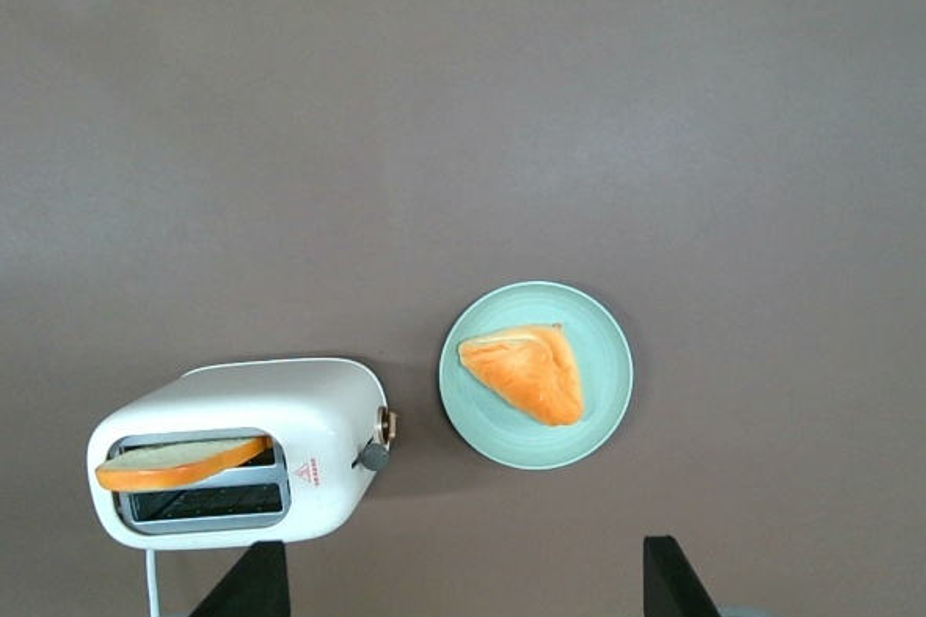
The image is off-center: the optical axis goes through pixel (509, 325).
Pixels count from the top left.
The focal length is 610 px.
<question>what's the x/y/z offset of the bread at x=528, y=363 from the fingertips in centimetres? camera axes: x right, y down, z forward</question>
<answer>(2.8, -1.6, 44.5)</answer>
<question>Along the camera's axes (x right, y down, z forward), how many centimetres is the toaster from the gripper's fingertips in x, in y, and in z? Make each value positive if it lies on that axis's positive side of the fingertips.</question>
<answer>(-14.5, 2.3, 34.4)</answer>
